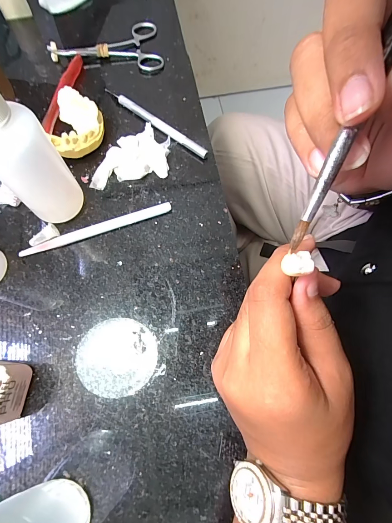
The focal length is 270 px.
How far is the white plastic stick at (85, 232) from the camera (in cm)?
24.3
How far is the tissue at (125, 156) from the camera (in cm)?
26.1
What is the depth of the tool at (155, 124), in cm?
27.5
